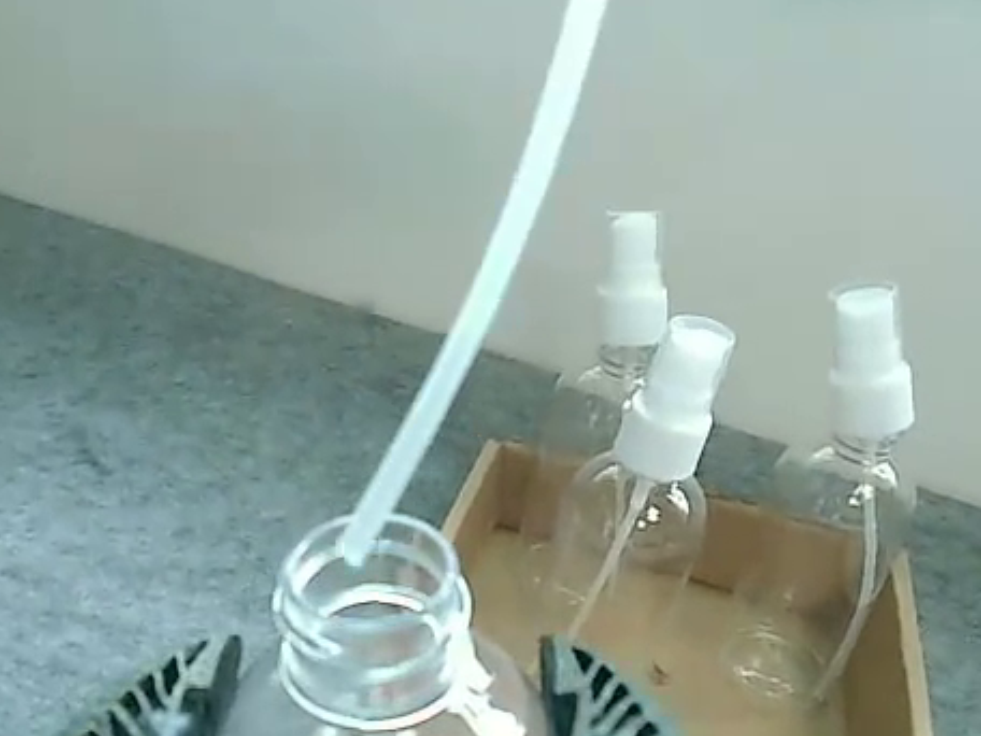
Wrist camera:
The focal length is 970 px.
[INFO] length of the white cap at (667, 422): 1.7 in
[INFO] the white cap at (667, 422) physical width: 0.7 in
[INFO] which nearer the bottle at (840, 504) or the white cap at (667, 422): The white cap
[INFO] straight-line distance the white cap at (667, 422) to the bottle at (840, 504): 3.1 in
